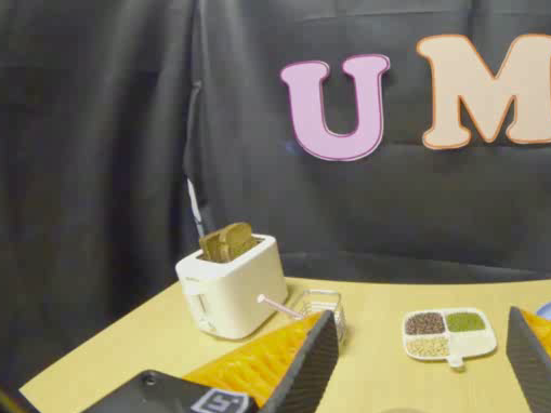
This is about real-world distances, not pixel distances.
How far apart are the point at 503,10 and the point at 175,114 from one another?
3.050 ft

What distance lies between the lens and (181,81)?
3.237ft

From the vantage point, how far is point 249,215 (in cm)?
101.4

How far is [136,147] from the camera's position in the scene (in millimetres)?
956

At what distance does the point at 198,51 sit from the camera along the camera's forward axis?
979 mm

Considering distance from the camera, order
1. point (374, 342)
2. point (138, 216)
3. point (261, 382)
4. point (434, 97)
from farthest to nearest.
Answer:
point (138, 216) > point (434, 97) > point (374, 342) > point (261, 382)

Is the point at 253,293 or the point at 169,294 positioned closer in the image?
the point at 253,293

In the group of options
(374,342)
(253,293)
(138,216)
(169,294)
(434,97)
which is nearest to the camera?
(374,342)

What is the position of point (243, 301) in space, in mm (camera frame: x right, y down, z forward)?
(-67, 180, 593)

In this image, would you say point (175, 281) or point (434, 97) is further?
point (175, 281)

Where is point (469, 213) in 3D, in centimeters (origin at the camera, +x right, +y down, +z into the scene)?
(44.3, 2.4, 73.2)

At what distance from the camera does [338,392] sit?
17.26 inches

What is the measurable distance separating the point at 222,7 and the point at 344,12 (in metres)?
0.402

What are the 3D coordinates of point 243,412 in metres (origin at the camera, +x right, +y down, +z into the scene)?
(-0.016, 0.059, 0.077)

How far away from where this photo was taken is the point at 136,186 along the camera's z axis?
3.189 feet

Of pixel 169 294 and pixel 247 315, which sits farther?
pixel 169 294

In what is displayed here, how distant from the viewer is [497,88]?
633mm

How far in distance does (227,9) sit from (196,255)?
784 mm

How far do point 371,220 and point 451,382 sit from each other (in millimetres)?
518

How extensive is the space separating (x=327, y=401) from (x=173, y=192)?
0.768 metres

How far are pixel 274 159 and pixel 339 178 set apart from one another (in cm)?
18.7

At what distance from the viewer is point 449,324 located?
1.664ft

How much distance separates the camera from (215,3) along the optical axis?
92.7 centimetres
